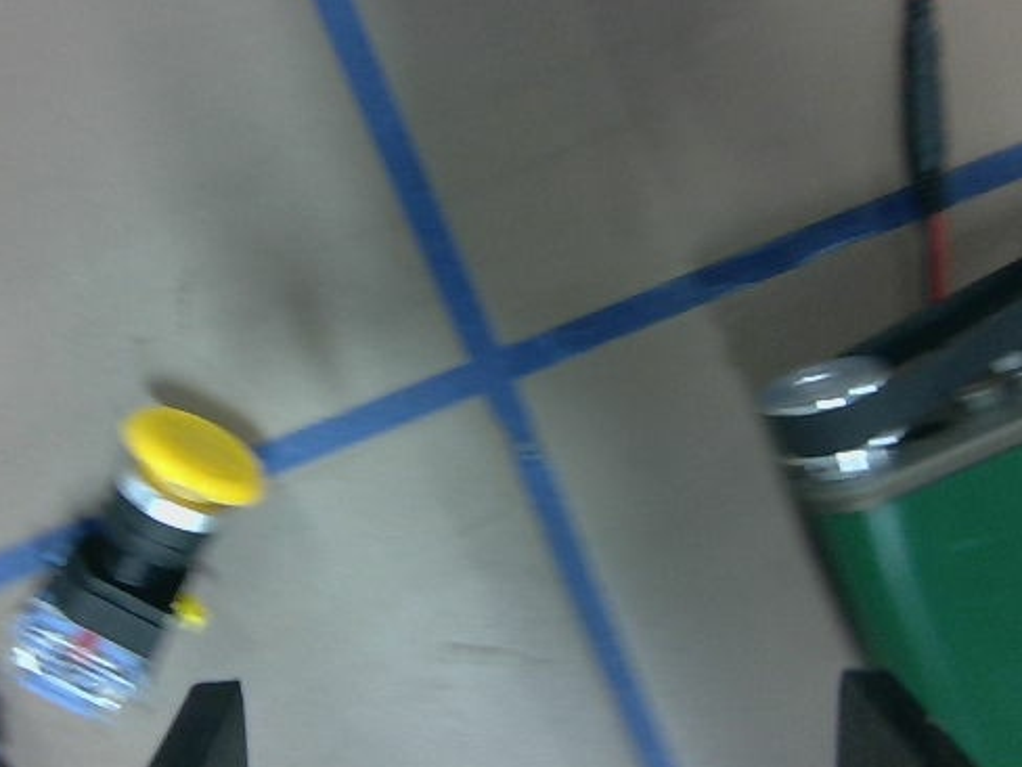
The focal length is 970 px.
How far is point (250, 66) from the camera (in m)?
0.259
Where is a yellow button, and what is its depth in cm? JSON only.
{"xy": [189, 455], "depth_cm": 25.0}
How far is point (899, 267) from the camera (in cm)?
28.1
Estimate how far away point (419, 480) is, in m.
0.282
